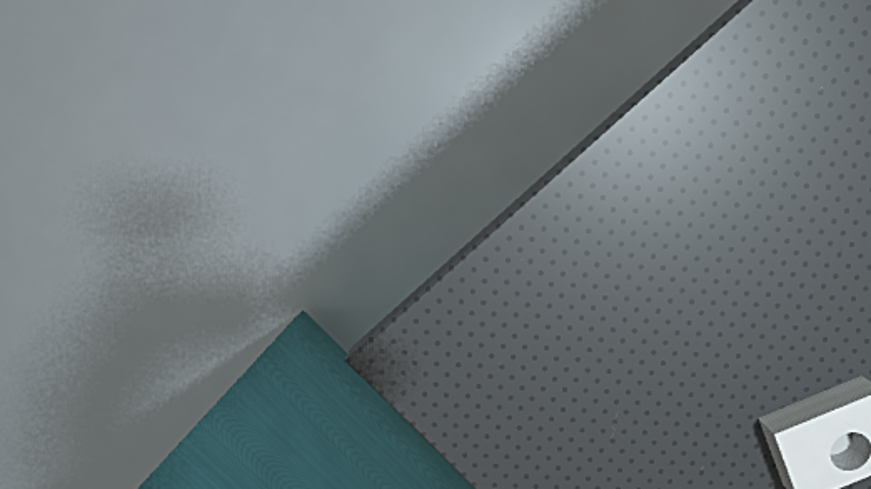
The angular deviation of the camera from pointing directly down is 10°.
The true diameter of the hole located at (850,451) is 2.4 centimetres.
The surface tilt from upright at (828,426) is 90°.
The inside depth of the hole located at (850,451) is 2.1 centimetres.
